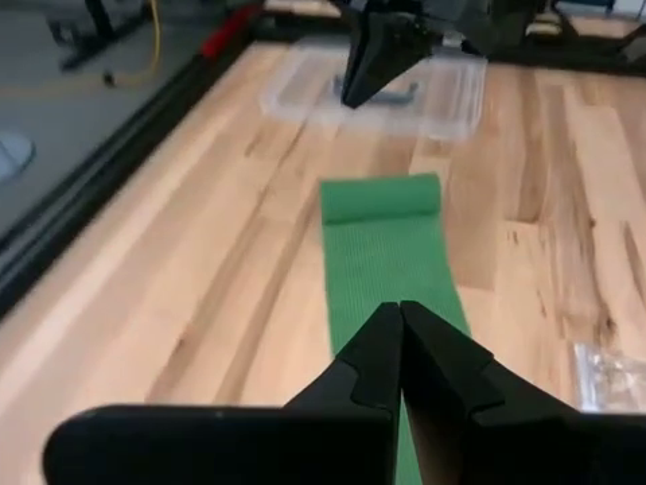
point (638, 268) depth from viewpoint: 336 millimetres.
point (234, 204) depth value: 420 millimetres.
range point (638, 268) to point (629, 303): 40 millimetres.
